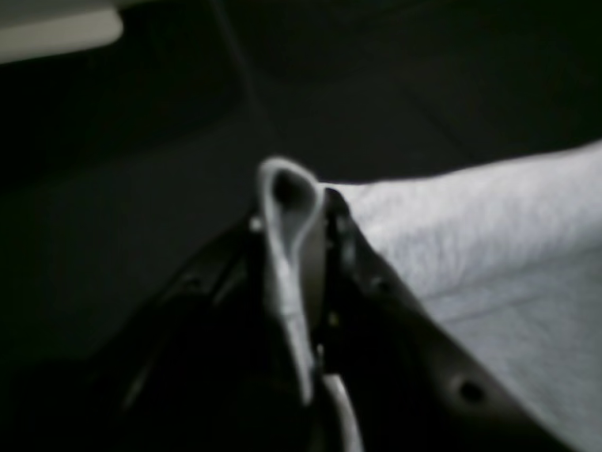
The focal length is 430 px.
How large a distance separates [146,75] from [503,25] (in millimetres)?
437

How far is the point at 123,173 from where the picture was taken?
14.02 inches

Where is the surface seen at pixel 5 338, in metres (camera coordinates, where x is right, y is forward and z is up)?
(-0.190, 0.270, -0.072)

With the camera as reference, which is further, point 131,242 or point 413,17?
point 413,17

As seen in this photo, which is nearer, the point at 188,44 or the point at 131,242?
the point at 131,242

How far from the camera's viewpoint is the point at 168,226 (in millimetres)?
332

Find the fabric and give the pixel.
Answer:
[573, 222]

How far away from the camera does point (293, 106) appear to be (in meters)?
0.426

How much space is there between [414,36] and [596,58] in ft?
0.758

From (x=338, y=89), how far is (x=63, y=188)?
27.5 centimetres

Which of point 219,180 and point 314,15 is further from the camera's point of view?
point 314,15

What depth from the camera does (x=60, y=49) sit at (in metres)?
0.428

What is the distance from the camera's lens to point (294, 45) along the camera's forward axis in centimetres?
47.7

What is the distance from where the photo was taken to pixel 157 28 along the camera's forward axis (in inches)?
18.16

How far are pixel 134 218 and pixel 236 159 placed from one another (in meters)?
0.100

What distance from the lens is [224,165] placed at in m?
0.374

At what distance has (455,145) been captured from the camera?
1.386 ft

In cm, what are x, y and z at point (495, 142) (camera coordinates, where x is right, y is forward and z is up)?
(19.2, 43.1, 8.1)
